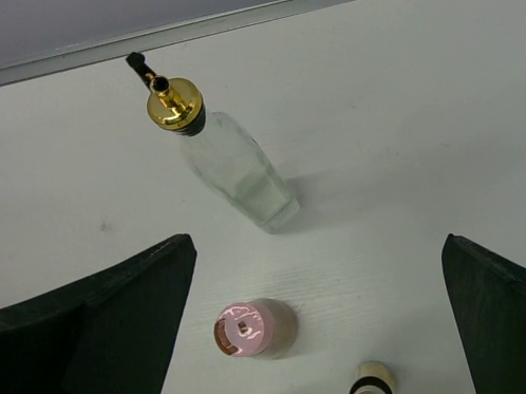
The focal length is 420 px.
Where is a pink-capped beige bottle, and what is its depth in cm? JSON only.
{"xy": [259, 329], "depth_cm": 36.3}
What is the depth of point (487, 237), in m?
0.46
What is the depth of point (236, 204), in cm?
37.4
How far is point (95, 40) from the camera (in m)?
0.62
